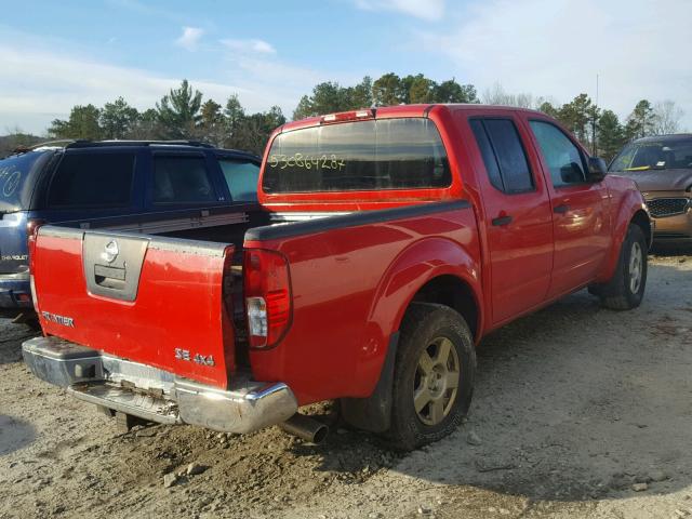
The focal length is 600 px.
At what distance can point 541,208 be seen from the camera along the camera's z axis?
4.55 m

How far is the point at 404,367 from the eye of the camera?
10.7 ft

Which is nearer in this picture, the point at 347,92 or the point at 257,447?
the point at 257,447

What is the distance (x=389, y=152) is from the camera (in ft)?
14.0

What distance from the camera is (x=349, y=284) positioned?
2908 mm

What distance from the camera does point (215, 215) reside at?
4613mm

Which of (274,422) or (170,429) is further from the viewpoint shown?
(170,429)

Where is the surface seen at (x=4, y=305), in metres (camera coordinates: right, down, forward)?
(-2.94, 0.40, 5.15)

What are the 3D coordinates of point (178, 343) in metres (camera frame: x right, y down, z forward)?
(-0.76, 0.38, 2.73)

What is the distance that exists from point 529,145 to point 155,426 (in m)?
3.43

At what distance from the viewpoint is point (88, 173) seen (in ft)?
19.0

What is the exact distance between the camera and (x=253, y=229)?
8.52 ft

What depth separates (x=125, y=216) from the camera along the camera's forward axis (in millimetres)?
4039

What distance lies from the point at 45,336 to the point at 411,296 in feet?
7.20

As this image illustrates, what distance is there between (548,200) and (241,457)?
9.73ft

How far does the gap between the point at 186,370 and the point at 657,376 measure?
3.56 metres

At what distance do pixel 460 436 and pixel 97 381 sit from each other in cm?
212

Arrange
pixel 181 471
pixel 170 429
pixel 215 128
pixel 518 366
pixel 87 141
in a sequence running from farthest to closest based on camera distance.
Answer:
pixel 215 128 → pixel 87 141 → pixel 518 366 → pixel 170 429 → pixel 181 471

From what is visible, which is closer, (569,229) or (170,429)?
(170,429)

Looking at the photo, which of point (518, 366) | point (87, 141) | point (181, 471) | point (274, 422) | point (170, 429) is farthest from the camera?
point (87, 141)

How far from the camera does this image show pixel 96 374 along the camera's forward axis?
321 centimetres

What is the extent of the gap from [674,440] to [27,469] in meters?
3.78

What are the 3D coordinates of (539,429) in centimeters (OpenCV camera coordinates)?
(119, 105, 370)
